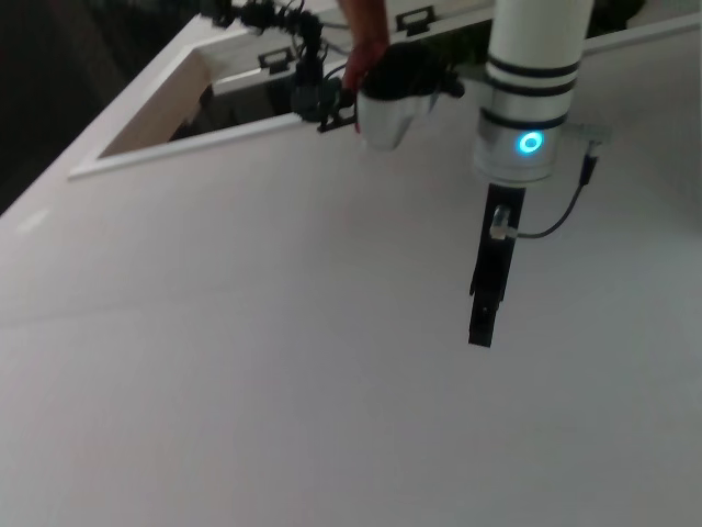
**the surface at x=20, y=24 further from lens than the surface at x=171, y=119
Answer yes or no.**
yes

**Where along the depth axis is the surface at x=364, y=288, counting from the camera?**
0.94 metres

**Depth of the surface at x=174, y=100 from the viewer?**
2.33 metres

**2 metres: is the surface at x=262, y=23 farther than that from the camera? Answer yes or no.**
no

**If I'm looking through this camera, how far away is the surface at x=259, y=59?**
2.69 metres

**How far is the surface at x=29, y=313 from where the picture was taken?**
1.18 metres

**How far is it from the surface at x=174, y=100 over to the surface at x=171, y=119?**
0.10 metres

